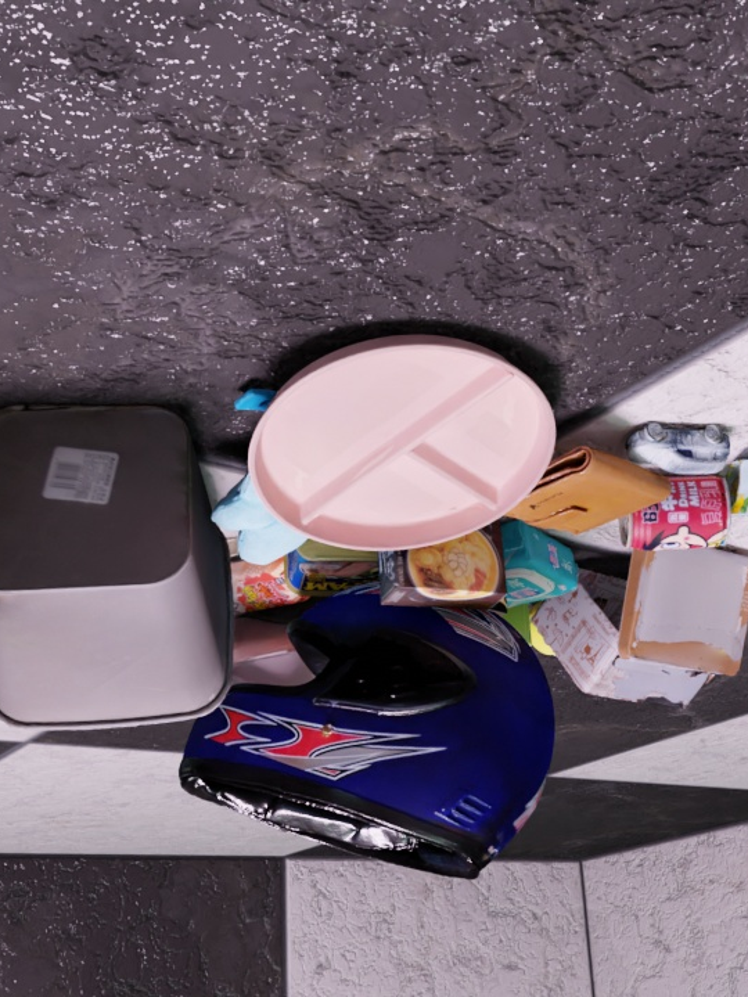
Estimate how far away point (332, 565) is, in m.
1.16
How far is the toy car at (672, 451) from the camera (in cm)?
107.2
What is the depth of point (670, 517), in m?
1.12
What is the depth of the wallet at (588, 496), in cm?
107.1
